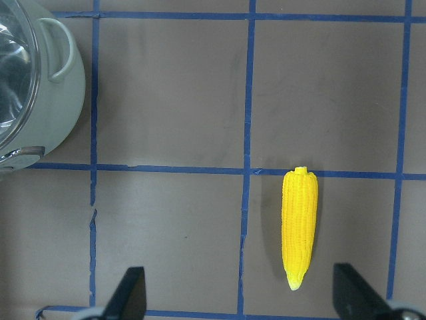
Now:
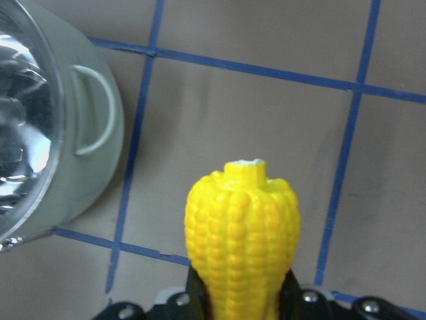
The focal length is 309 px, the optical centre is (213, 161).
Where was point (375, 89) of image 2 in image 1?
[262, 15]
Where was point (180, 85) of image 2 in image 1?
[121, 35]
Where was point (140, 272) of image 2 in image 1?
[116, 183]
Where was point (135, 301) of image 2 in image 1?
[116, 207]
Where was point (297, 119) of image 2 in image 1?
[212, 47]
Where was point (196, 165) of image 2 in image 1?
[144, 94]
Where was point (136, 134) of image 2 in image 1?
[95, 78]
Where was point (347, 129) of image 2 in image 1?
[248, 48]
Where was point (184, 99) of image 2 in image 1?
[127, 45]
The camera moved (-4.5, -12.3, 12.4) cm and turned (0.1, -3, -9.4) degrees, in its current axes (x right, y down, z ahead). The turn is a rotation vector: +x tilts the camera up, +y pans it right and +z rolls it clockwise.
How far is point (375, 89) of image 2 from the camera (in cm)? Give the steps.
Same point in image 1: (262, 15)
Lens distortion: small
With the camera's turn undone = (262, 15) rotated by (-0.1, 3, 9.4) degrees = (302, 25)
Parallax in x = 302 - 375 = -73 px
Pixels from centre = 302 - 213 = 89 px
Depth = (focal length * move right - pixels from centre * move ahead) / parallax = (309 * (-4.5) - 89 * 12.4) / (-73) = (-1390.5 - 1103.6) / (-73) = -2494.1 / (-73) = 34.2 cm
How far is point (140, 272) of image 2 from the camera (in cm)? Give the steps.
Same point in image 1: (116, 183)
Lens distortion: small
With the camera's turn undone = (116, 183) rotated by (-0.1, 3, 9.4) degrees = (131, 169)
Parallax in y = 169 - 272 = -103 px
Pixels from centre = 169 - 161 = 8 px
Depth = (focal length * move down - pixels from centre * move ahead) / parallax = (309 * (-12.3) - 8 * 12.4) / (-103) = (-3800.7 - 99.2) / (-103) = -3899.9 / (-103) = 37.9 cm
